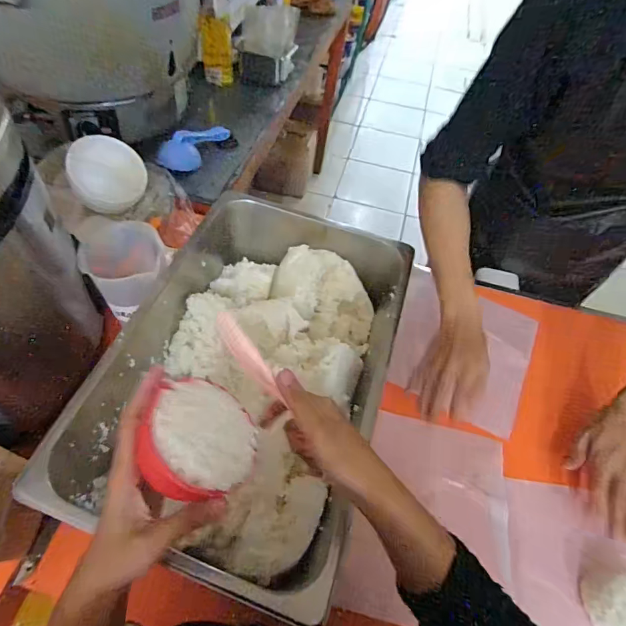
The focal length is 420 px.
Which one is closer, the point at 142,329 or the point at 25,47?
the point at 142,329

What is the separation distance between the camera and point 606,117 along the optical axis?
67.5 centimetres

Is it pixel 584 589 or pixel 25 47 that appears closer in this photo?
pixel 584 589

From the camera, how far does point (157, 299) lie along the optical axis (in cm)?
55.2

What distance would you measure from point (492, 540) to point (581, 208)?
551 millimetres

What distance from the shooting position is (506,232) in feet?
2.759

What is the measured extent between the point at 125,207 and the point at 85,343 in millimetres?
263

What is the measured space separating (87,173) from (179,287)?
0.878ft

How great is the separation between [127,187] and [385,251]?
456 millimetres

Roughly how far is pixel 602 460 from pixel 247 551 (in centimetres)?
49.2

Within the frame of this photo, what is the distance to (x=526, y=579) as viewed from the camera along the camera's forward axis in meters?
0.543

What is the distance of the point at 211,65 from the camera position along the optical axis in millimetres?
1159

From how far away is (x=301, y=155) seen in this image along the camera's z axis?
2.149 metres

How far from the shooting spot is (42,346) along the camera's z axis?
1.705 feet

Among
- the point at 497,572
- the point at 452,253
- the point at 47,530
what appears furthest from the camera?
the point at 452,253

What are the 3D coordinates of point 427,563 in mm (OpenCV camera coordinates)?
(87, 198, 331)

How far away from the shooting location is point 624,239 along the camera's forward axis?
776 mm

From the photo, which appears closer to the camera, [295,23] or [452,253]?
[452,253]

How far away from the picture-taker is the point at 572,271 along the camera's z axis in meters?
0.815

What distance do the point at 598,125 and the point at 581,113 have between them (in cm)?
3.2

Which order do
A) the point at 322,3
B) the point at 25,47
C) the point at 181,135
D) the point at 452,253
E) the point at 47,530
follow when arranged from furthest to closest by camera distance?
the point at 322,3 > the point at 181,135 > the point at 25,47 > the point at 452,253 > the point at 47,530

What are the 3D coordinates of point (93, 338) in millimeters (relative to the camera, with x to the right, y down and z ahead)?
(-334, 38, 595)

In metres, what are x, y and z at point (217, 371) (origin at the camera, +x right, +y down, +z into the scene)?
(-0.153, 0.092, 0.631)
